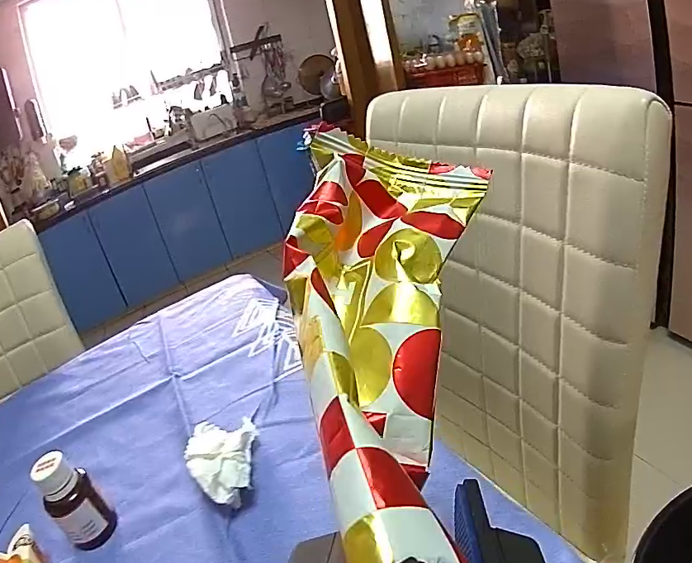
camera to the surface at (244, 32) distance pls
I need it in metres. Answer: 3.324 metres
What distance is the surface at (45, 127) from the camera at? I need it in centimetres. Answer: 291.2 centimetres
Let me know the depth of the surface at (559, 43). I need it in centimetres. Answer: 145.9 centimetres
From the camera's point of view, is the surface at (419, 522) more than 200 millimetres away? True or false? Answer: False
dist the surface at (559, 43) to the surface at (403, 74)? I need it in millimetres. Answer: 570 millimetres
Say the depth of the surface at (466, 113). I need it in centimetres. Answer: 47.4 centimetres
